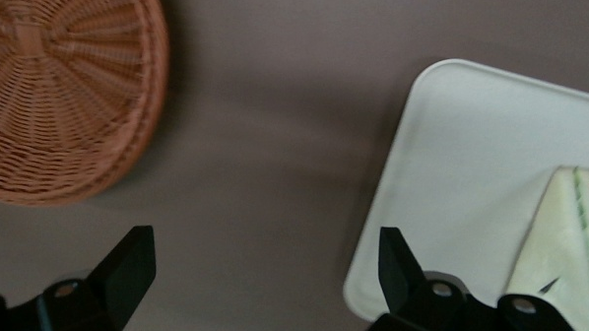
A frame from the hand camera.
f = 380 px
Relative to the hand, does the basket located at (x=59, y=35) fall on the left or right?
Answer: In the photo, the basket located at (x=59, y=35) is found to the left of the gripper.
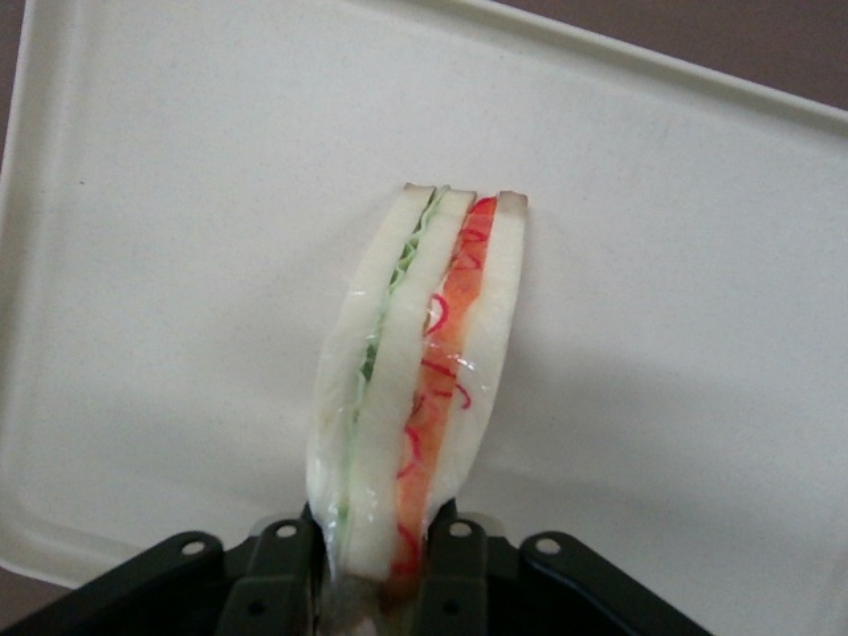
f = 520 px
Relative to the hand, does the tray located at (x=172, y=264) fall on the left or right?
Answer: In the photo, the tray located at (x=172, y=264) is found to the left of the gripper.
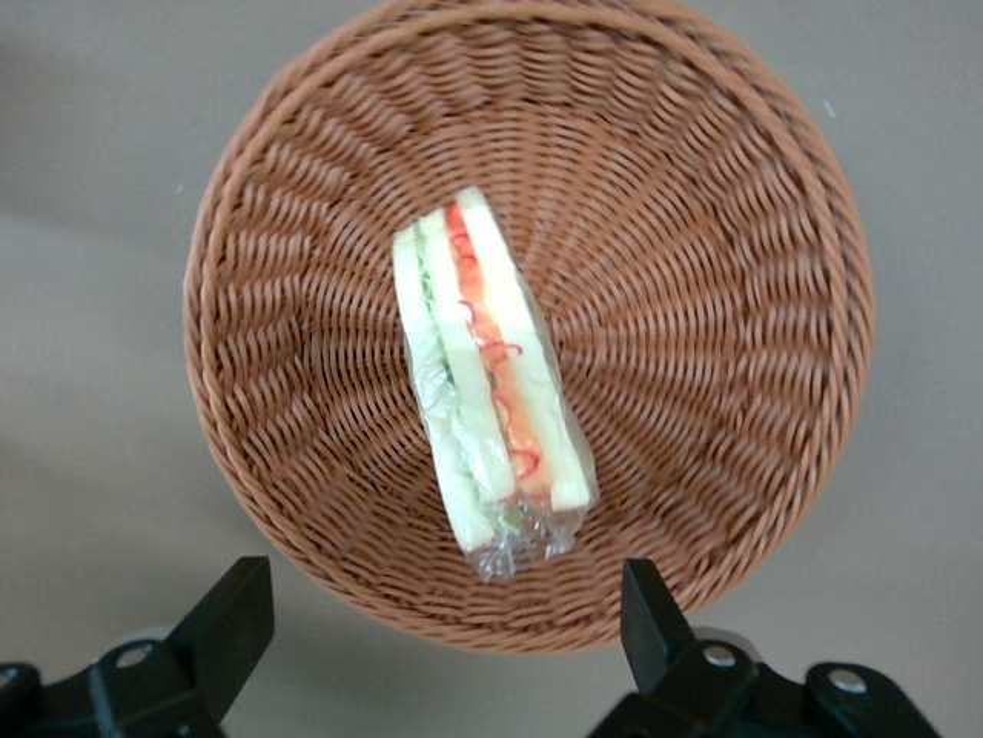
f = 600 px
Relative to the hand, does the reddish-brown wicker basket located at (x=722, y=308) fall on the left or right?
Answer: In the photo, the reddish-brown wicker basket located at (x=722, y=308) is found to the right of the gripper.
